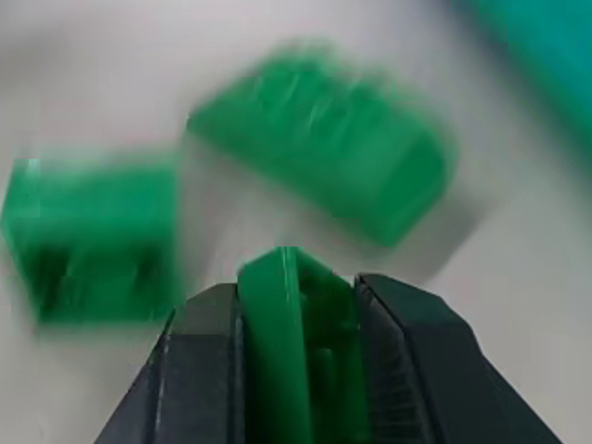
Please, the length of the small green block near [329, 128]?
5.6 centimetres

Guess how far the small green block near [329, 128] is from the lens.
16.8 centimetres

